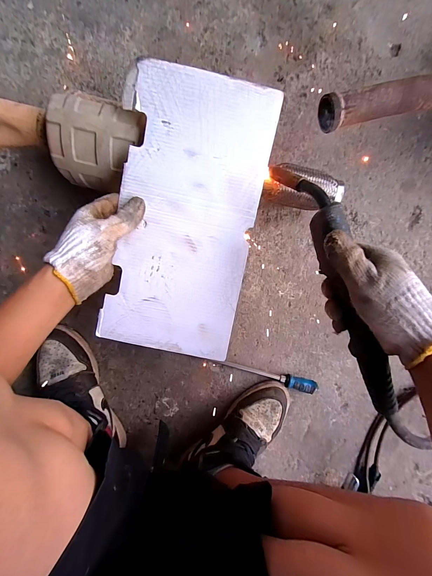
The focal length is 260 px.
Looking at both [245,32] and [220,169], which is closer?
[220,169]

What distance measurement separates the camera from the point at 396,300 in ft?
0.741

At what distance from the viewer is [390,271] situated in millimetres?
236

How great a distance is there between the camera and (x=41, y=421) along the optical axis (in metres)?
0.174

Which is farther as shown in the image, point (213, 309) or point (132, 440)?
point (132, 440)

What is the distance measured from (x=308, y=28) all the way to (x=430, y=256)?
46.8 cm

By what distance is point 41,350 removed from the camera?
44.0 centimetres

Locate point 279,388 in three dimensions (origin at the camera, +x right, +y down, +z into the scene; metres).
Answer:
(0.120, 0.188, 0.482)

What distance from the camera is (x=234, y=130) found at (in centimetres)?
31.5

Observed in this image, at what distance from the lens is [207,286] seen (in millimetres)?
341

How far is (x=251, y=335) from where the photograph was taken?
0.500m

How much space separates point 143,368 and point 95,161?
0.362 meters

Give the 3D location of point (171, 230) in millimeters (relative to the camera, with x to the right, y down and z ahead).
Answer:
(-58, -75, 334)

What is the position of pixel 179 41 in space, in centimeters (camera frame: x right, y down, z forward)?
(-6.2, -41.7, 43.4)

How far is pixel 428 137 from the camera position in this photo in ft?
1.541

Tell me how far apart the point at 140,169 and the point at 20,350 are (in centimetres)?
24.4

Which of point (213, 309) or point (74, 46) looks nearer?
point (213, 309)

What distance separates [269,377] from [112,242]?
1.250 feet

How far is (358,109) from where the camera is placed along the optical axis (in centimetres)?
35.0

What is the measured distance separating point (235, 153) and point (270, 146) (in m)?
0.046

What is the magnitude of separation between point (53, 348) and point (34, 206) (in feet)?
0.835
